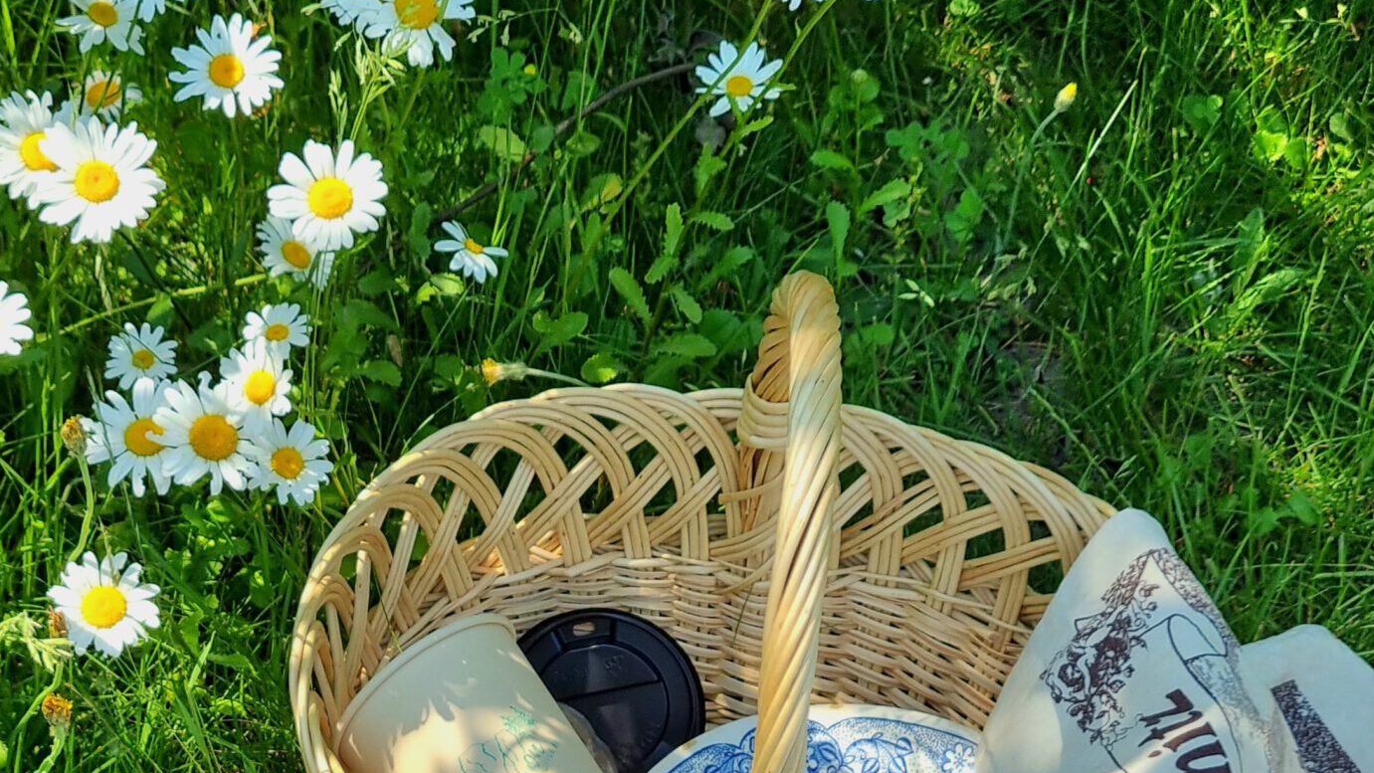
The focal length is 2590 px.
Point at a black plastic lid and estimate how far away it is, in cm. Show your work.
Pixel: (620, 681)
Endpoints: (545, 618), (687, 740)
Span in pixels = sqrt((687 - 545)**2 + (740 - 618)**2) = 187 px
Actual span ~ 8.3 cm
Depth = focal length * actual span / span in pixels = 2590 * 8.3 / 187 = 115.0 cm
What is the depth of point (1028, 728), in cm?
106.2
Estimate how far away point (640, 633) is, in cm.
115.0
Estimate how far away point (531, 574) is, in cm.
116.5
